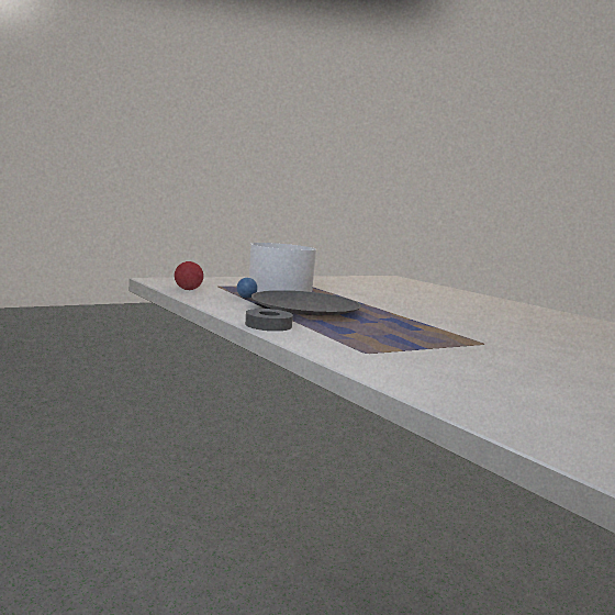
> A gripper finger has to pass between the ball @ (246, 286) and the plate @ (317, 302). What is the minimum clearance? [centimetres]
0.7
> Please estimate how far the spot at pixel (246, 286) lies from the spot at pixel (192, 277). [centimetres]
11.1
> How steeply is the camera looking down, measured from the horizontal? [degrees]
11
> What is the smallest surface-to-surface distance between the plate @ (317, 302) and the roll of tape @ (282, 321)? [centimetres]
3.7
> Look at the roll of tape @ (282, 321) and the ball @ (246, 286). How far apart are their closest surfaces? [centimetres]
16.9
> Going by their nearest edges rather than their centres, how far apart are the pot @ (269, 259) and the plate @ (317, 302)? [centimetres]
0.7
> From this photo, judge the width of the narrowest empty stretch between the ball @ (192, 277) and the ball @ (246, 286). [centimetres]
7.6
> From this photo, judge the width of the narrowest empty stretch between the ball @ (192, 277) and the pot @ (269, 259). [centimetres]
9.8
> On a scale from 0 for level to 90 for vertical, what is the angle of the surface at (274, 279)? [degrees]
89
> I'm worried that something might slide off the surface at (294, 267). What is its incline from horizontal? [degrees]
89
